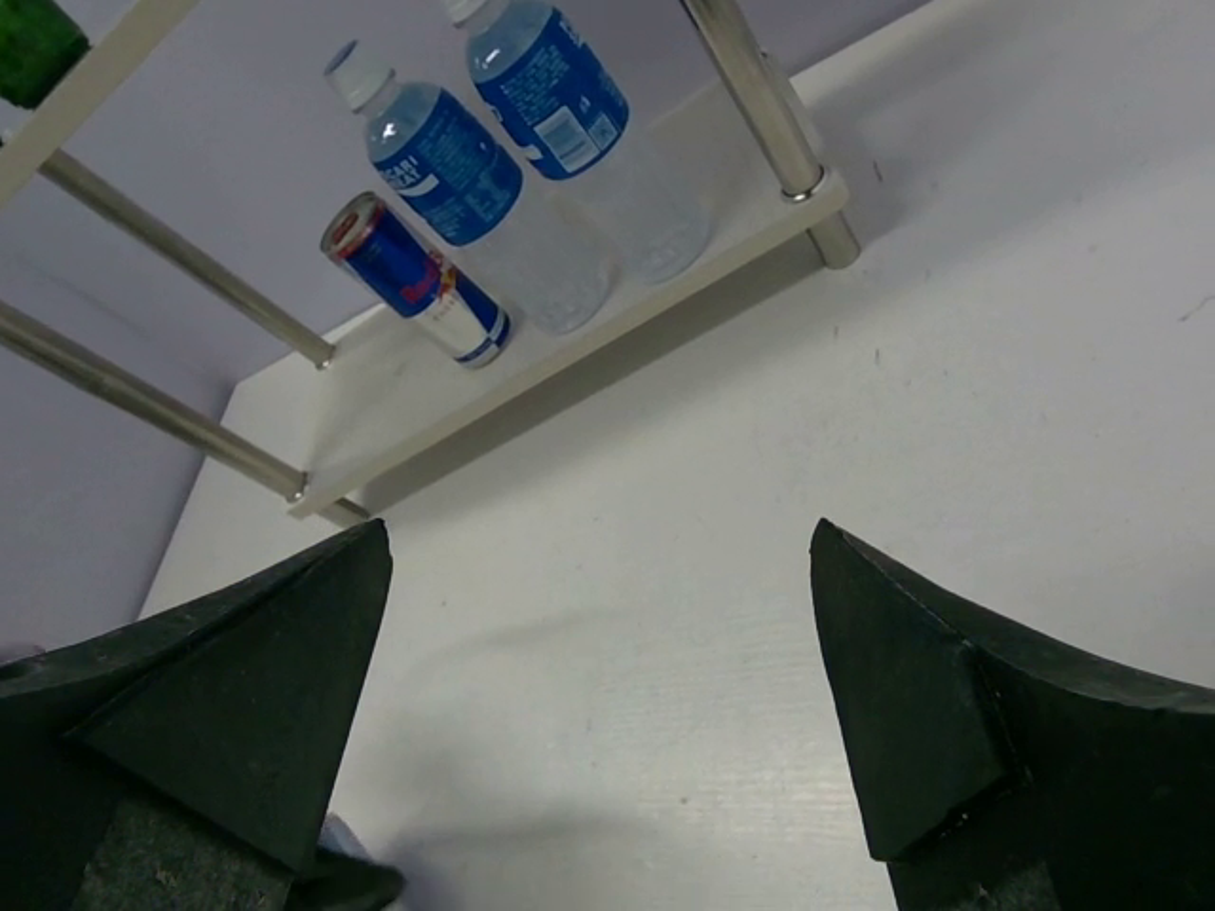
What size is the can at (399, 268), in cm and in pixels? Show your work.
True size: about 14.1 cm
Edges: (338, 213), (496, 355)
Size in the image = sqrt((496 - 338)^2 + (355 - 213)^2) = 212 px
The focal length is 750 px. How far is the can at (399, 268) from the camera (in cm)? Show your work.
Depth = focal length * true size / size in the image = 750 * 14.1 / 212 = 49.9 cm
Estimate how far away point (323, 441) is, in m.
0.637
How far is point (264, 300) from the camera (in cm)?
66.8
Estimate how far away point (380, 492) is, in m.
0.668
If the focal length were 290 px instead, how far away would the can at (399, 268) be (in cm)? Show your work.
Depth = focal length * true size / size in the image = 290 * 14.1 / 212 = 19.3 cm
